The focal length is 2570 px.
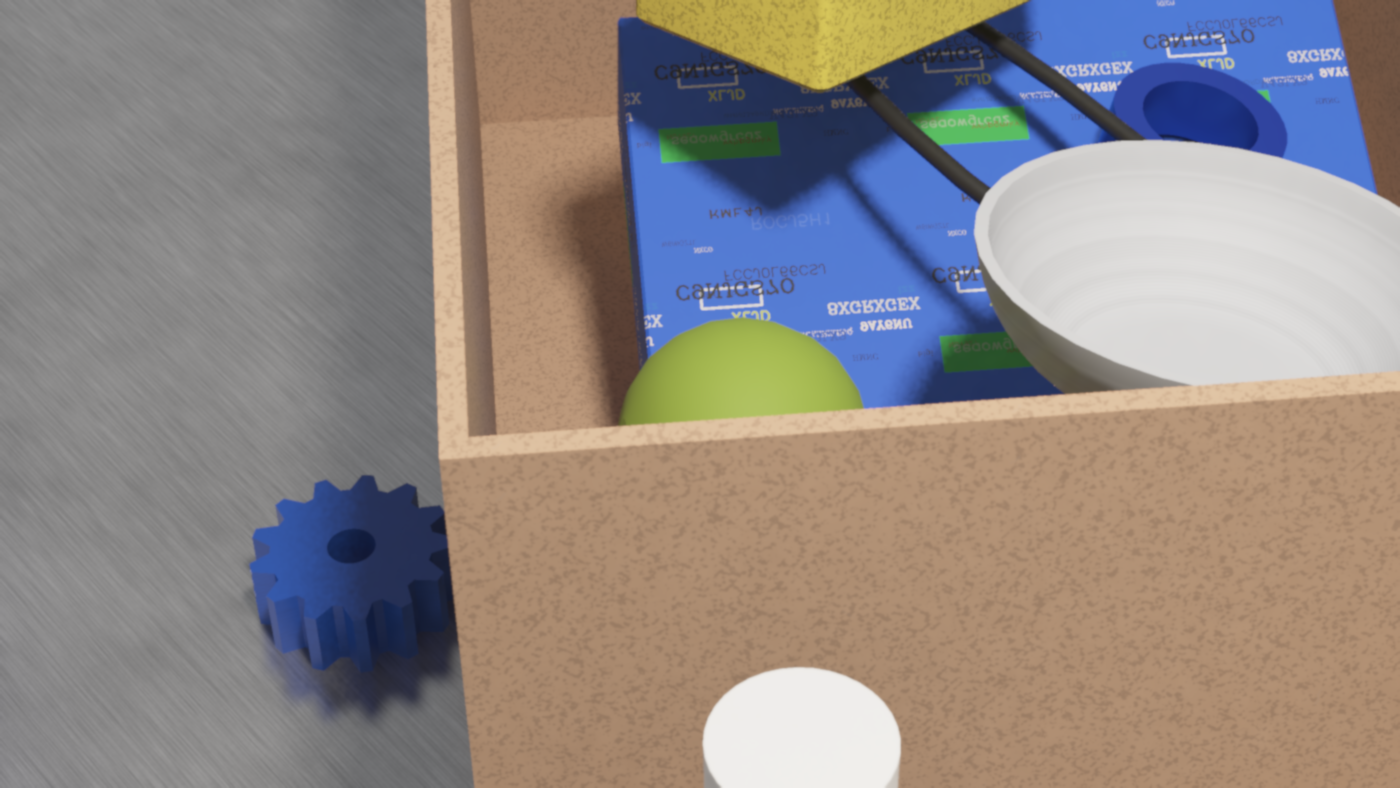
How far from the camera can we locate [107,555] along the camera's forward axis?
743mm

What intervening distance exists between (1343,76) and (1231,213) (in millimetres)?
130

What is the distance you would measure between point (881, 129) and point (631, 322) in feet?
0.431

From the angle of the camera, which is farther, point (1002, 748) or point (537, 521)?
point (1002, 748)

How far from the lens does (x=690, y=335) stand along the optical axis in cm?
55.8

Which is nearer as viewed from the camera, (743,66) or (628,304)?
(743,66)

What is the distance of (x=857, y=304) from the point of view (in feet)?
2.269

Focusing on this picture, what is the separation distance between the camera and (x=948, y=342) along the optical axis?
2.255 ft

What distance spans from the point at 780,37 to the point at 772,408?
0.126 meters

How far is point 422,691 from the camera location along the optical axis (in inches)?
27.72

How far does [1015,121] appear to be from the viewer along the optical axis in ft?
2.353

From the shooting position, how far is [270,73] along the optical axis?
92.0cm

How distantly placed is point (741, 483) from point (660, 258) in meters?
0.238

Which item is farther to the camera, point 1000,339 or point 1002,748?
point 1000,339

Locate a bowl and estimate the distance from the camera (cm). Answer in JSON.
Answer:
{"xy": [1189, 268], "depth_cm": 61.7}

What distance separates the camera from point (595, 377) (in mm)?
793

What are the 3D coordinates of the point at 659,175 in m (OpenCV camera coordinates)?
(-0.011, -0.060, 0.707)

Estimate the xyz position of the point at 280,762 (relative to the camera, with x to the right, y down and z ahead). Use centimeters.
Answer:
(-11.2, 9.8, 68.6)
